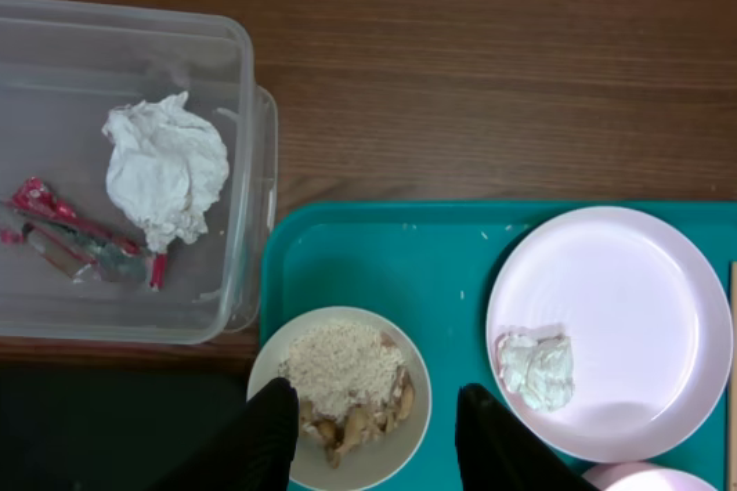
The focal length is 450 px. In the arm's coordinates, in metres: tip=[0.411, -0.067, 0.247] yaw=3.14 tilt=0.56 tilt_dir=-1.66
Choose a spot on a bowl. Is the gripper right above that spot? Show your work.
Bowl: pixel (375, 461)
Spot straight below the gripper: (361, 322)
Offset right in the picture ~ 0.010 m
Offset up in the picture ~ -0.093 m
Picture right, in the arm's axes = (cos(yaw), sin(yaw)) = (cos(3.14), sin(3.14)) = (-1.000, 0.002)
Picture up, in the arm's axes = (-sin(yaw), cos(yaw)) = (-0.002, -1.000)
Move = offset right * picture right + offset up * picture up = 0.010 * (-1.000, 0.002) + (-0.093) * (-0.002, -1.000) = (-0.010, 0.093) m
New position = tip + move = (0.411, -0.067) + (-0.010, 0.093) = (0.401, 0.026) m
Distance to move = sqrt((-0.010)**2 + 0.093**2) = 0.094 m
Lined up (within 0.02 m)? 0.094 >= 0.02, so no
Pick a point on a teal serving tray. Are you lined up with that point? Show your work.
Teal serving tray: pixel (400, 260)
Spot straight below the gripper: (361, 322)
Offset right in the picture ~ 0.029 m
Offset up in the picture ~ 0.045 m
Picture right, in the arm's axes = (cos(yaw), sin(yaw)) = (cos(3.14), sin(3.14)) = (-1.000, 0.002)
Picture up, in the arm's axes = (-sin(yaw), cos(yaw)) = (-0.002, -1.000)
Move = offset right * picture right + offset up * picture up = 0.029 * (-1.000, 0.002) + 0.045 * (-0.002, -1.000) = (-0.029, -0.045) m
New position = tip + move = (0.411, -0.067) + (-0.029, -0.045) = (0.382, -0.112) m
Distance to move = sqrt((-0.029)**2 + (-0.045)**2) = 0.054 m
Lined up (within 0.02 m)? 0.054 >= 0.02, so no
